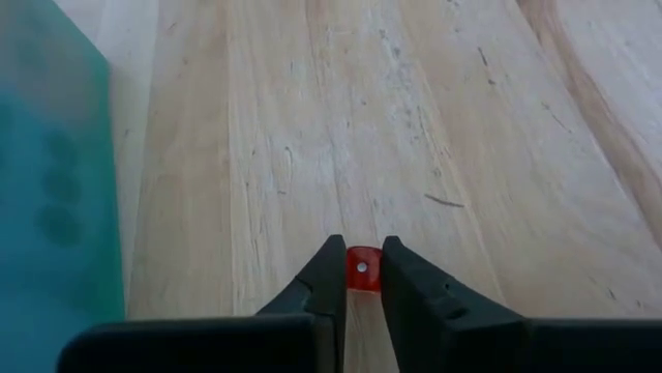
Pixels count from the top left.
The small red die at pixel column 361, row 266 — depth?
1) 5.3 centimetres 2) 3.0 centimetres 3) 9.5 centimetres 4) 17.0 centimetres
3
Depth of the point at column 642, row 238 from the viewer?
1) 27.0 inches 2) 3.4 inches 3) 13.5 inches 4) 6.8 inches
2
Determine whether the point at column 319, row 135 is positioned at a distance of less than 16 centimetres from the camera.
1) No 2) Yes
2
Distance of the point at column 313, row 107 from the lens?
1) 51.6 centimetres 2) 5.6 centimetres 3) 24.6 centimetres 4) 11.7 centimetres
4
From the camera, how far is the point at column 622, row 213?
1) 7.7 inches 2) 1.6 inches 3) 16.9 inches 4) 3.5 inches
4
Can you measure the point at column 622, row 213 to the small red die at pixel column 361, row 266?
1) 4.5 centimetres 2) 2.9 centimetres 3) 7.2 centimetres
3
